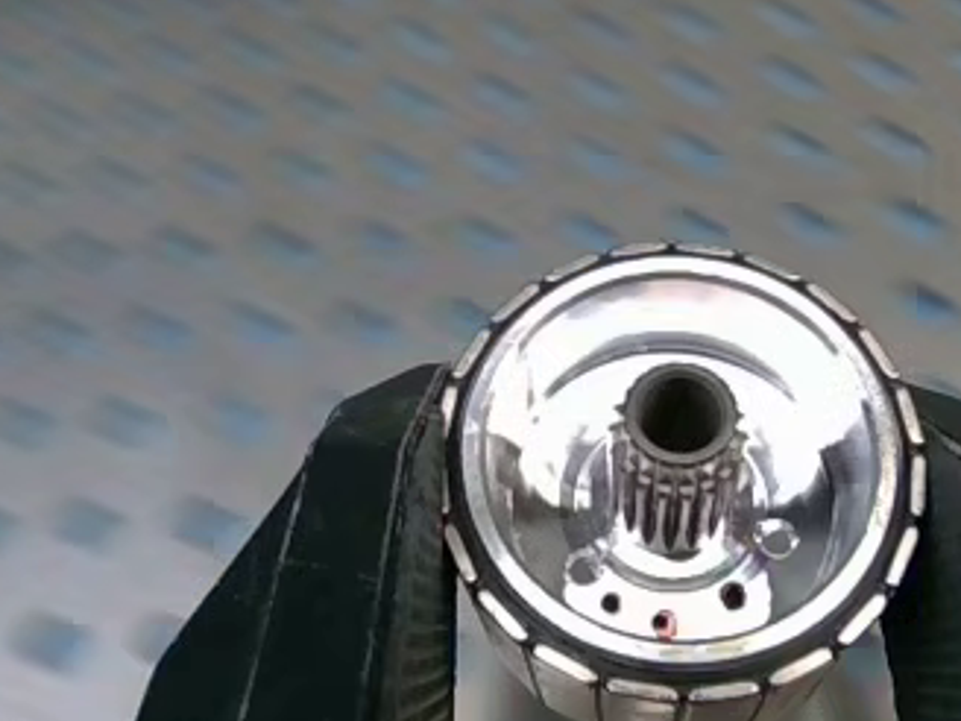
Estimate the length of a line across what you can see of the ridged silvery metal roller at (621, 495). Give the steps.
Physical size ≈ 3.5 cm
Edge pixels: (449, 495), (924, 495)
Size in the image = 924 - 449 = 475 px
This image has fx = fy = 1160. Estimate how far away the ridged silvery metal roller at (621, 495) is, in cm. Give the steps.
Distance = focal length × physical size / size in the image = 1160 × 3.5 / 475 = 8.5 cm
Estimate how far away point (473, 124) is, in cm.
18.3
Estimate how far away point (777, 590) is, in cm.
8.5
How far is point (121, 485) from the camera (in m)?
0.149
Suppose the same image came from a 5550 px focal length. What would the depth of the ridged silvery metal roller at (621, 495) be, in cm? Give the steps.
Distance = focal length × physical size / size in the image = 5550 × 3.5 / 475 = 40.9 cm
